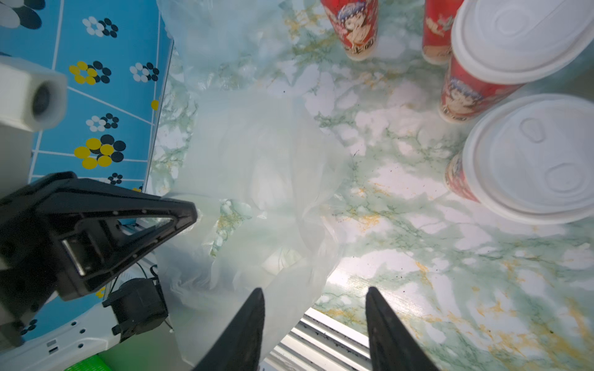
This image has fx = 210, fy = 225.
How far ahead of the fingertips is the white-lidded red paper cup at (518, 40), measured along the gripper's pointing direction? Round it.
12 centimeters.

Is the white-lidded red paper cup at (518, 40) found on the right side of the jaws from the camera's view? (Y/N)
Y.

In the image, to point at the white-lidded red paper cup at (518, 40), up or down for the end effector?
Up.

